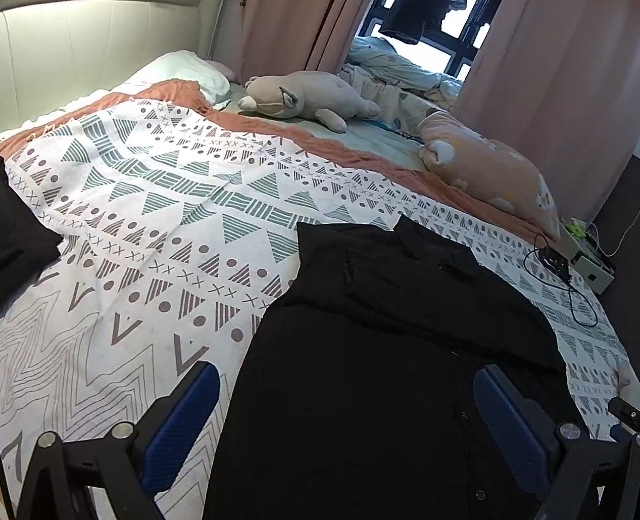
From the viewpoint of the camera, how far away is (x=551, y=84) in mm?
1090

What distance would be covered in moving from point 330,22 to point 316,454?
158.1cm

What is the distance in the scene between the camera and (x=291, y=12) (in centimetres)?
115.5

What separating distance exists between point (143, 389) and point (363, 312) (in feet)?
0.877

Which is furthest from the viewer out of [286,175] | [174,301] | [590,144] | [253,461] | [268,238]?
[590,144]

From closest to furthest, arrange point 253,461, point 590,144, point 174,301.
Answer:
point 253,461
point 174,301
point 590,144

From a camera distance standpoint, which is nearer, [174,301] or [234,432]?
[234,432]

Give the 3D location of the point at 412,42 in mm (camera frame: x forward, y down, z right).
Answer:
(1519, -1356, 537)

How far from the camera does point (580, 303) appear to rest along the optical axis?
63.3 cm

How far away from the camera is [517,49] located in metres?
1.035

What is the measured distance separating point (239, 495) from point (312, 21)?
1.641 m

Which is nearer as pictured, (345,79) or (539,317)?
(539,317)

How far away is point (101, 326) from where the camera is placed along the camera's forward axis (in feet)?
0.854

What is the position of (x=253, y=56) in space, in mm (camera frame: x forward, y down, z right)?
(1309, -1026, -350)

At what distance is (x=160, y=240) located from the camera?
391 millimetres

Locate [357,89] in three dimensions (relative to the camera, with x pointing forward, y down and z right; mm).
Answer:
(1387, -855, 173)

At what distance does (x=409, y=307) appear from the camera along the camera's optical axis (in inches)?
16.15

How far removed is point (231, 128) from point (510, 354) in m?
0.858

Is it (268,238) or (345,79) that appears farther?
(345,79)

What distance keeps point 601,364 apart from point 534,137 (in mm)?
1291

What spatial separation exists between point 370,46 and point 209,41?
2.791 feet

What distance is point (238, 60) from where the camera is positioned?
132.0 centimetres

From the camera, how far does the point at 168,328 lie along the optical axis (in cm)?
29.3
